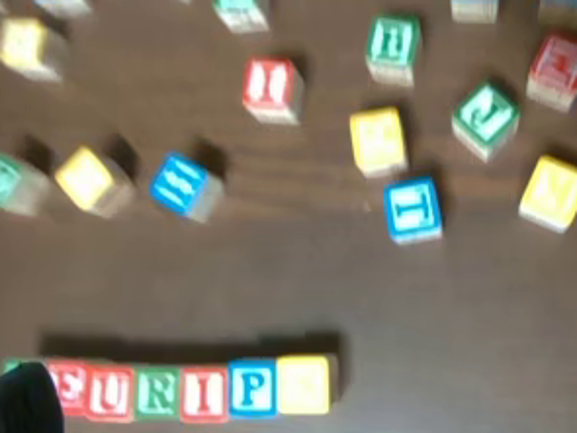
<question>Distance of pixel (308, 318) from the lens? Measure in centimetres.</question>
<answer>Roughly 40.9 cm.</answer>
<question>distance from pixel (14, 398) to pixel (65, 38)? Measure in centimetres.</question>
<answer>Best guess: 45.7 cm.</answer>
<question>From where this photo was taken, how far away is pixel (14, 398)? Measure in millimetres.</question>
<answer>The depth is 92 mm.</answer>
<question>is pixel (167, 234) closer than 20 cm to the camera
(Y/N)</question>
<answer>N</answer>
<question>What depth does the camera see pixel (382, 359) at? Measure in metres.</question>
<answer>About 0.391 m.</answer>
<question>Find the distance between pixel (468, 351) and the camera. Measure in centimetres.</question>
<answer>Pixel (468, 351) sits about 37.7 cm away.</answer>
